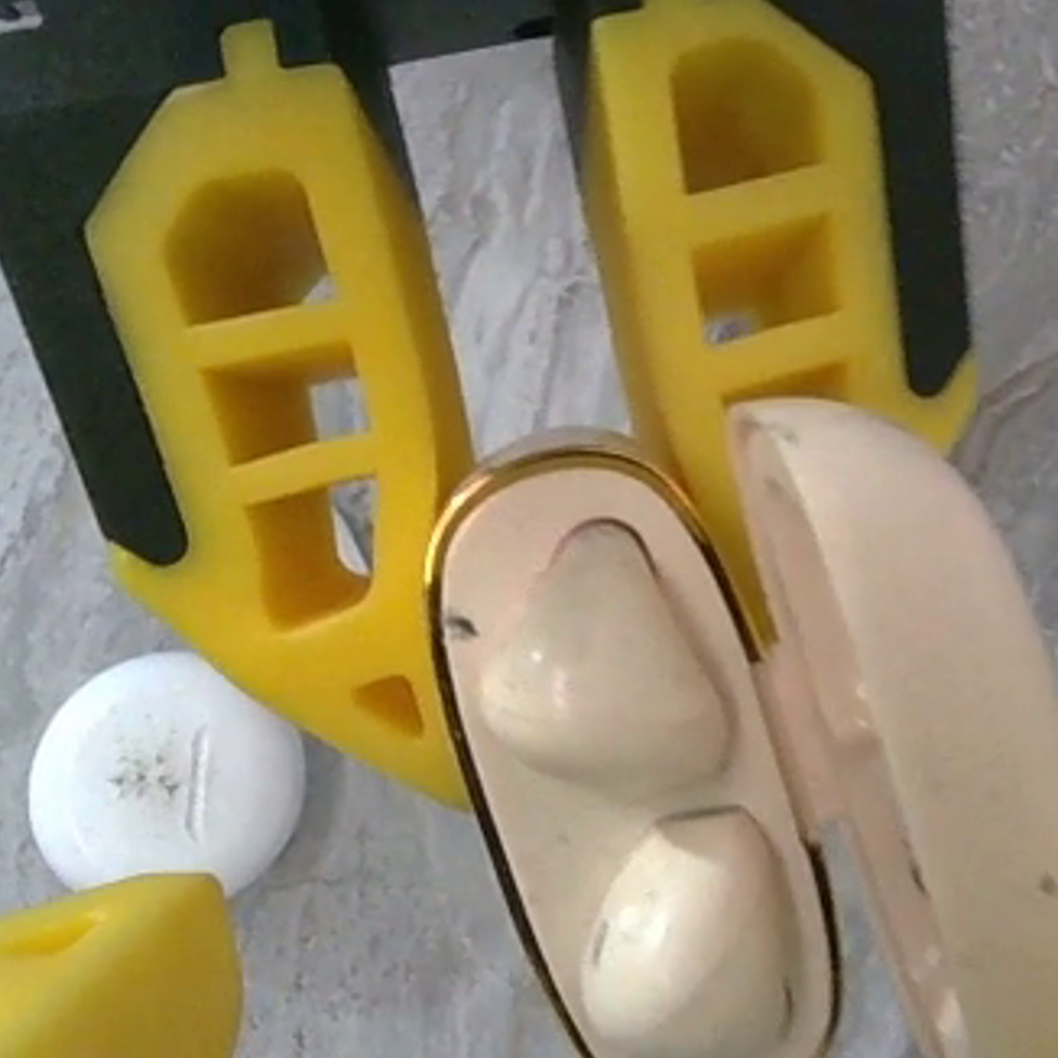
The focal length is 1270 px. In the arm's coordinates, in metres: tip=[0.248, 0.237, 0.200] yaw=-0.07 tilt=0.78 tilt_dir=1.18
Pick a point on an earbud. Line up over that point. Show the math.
Earbud: at (686, 962)
Going straight down, the gripper lands at: (711, 921)
Gap right in the image ≈ -0.005 m
Gap up in the image ≈ -0.001 m
Image right, in the arm's axes = (cos(yaw), sin(yaw)) = (cos(-0.07), sin(-0.07)) = (0.998, -0.070)
Image up, in the arm's axes = (-sin(yaw), cos(yaw)) = (0.070, 0.998)
Move = gap right · image right + gap up · image up = -0.005 · (0.998, -0.070) + (-0.001) · (0.070, 0.998) = (-0.005, -0.001) m
New position = tip + move = (0.248, 0.237) + (-0.005, -0.001) = (0.243, 0.236) m
Length of the move = √((-0.005)² + (-0.001)²) = 0.005 m
Lined up before the move (within 0.02 m)? 0.005 < 0.02, so yes
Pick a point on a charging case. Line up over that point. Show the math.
Charging case: at (666, 757)
Going straight down, the gripper lands at: (711, 921)
Gap right in the image ≈ -0.007 m
Gap up in the image ≈ 0.012 m
Image right, in the arm's axes = (cos(yaw), sin(yaw)) = (cos(-0.07), sin(-0.07)) = (0.998, -0.070)
Image up, in the arm's axes = (-sin(yaw), cos(yaw)) = (0.070, 0.998)
Move = gap right · image right + gap up · image up = -0.007 · (0.998, -0.070) + 0.012 · (0.070, 0.998) = (-0.006, 0.012) m
New position = tip + move = (0.248, 0.237) + (-0.006, 0.012) = (0.242, 0.249) m
Length of the move = √((-0.006)² + 0.012²) = 0.013 m
Lined up before the move (within 0.02 m)? 0.013 < 0.02, so yes
